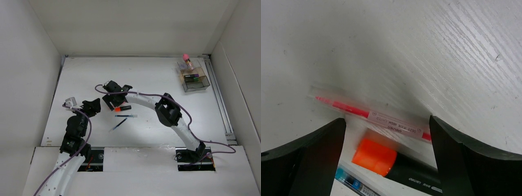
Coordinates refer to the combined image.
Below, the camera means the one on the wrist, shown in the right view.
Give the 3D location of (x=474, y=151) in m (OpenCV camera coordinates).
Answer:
(0.035, 0.023, 0.074)

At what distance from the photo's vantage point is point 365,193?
173mm

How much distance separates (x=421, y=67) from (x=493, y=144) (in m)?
0.10

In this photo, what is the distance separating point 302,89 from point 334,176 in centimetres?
7.4

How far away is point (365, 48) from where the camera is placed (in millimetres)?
131

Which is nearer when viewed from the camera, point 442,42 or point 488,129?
point 442,42

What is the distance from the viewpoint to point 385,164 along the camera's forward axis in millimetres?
150

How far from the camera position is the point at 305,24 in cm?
12.7

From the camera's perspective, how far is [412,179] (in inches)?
6.13

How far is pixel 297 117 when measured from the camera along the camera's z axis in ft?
0.50

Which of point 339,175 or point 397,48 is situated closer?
point 397,48

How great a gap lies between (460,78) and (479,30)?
0.04 metres

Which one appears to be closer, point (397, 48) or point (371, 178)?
point (397, 48)

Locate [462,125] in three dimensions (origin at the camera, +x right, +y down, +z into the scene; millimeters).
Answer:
(61, 24, 151)

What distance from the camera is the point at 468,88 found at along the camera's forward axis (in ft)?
0.46

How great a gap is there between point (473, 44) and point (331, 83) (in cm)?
11.4

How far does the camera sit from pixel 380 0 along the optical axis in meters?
0.12
